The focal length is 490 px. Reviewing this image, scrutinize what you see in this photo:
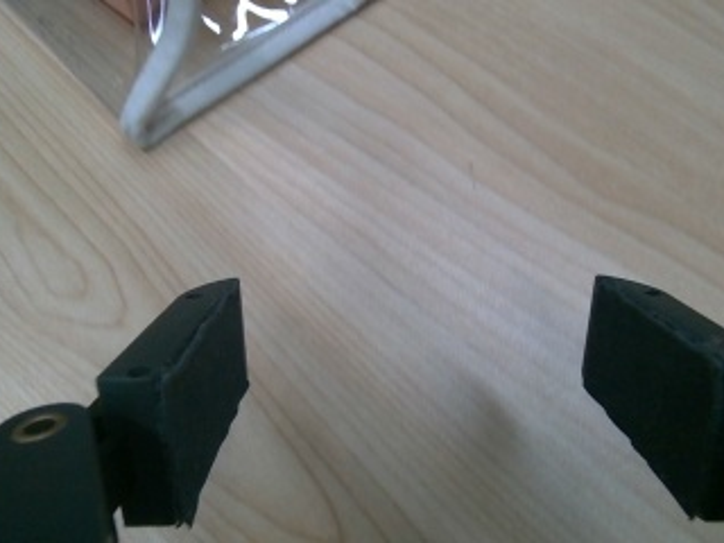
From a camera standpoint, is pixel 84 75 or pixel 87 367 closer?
pixel 87 367

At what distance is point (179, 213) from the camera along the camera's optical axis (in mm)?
143

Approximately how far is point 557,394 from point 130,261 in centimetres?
12.0

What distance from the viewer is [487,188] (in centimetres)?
15.0

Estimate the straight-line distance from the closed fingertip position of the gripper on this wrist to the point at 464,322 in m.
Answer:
0.027

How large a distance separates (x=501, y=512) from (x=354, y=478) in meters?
0.035

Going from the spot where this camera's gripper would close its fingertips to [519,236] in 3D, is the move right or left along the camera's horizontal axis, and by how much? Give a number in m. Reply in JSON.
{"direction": "right", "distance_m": 0.035}

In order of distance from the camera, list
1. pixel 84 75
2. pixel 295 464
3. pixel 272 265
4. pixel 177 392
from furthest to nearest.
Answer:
pixel 84 75 > pixel 272 265 > pixel 295 464 > pixel 177 392

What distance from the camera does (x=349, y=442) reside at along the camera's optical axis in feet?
0.391

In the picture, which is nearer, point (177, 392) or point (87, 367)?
point (177, 392)

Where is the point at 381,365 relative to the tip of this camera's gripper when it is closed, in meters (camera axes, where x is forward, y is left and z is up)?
(0.015, 0.006, -0.018)

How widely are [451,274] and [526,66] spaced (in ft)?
0.288

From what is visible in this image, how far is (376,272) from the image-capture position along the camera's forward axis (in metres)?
0.138

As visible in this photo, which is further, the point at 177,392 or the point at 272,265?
the point at 272,265

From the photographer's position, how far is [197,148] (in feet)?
0.501

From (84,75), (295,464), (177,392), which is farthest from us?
(84,75)

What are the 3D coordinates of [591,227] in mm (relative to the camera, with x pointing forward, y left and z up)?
(146, -69, 13)

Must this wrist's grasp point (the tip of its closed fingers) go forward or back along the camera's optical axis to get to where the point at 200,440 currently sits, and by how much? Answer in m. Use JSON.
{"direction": "back", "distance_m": 0.039}

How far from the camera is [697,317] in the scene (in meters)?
0.073

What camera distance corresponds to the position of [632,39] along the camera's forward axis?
0.594 ft

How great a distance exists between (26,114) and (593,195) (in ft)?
0.587

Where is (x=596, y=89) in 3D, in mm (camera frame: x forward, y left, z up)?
(170, -82, 64)

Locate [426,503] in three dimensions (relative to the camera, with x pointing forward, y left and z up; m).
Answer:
(0.114, -0.015, -0.054)

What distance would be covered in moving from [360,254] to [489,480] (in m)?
0.067

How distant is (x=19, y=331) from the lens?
12.7 cm

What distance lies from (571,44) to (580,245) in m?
0.085

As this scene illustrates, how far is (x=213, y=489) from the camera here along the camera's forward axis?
0.374 feet
